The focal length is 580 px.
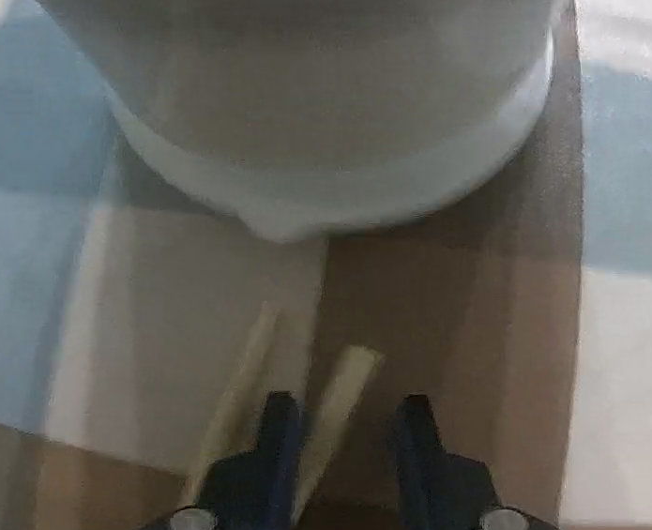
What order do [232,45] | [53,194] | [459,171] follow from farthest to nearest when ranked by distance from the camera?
[53,194] > [459,171] > [232,45]

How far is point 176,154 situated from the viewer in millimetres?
125

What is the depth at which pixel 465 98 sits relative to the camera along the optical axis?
0.098 metres

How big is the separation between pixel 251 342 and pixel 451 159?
6.2cm

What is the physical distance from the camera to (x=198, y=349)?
135mm

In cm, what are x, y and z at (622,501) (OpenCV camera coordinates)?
(7.2, 5.8, 12.0)

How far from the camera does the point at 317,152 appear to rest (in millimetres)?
105

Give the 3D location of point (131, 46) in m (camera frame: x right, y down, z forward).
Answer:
(-0.028, -0.032, 0.076)

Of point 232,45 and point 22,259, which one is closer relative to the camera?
point 232,45

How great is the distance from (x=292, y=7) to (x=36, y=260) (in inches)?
4.43

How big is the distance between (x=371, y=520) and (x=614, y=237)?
9.3 cm

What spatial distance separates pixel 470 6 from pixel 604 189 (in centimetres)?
9.0

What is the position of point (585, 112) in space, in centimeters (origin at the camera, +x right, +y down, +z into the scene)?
(7.2, -4.3, 14.6)

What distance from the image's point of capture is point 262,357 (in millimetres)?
133

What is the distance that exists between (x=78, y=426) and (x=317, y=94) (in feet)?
0.331

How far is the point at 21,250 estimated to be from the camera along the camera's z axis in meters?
0.144

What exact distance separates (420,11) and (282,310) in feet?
0.275

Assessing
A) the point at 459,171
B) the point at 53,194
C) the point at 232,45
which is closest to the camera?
the point at 232,45

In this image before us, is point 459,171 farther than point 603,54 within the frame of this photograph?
No

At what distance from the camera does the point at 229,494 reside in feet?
0.296

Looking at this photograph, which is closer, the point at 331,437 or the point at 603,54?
the point at 331,437

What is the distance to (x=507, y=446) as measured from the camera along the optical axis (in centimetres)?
12.5

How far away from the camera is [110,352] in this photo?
136 millimetres
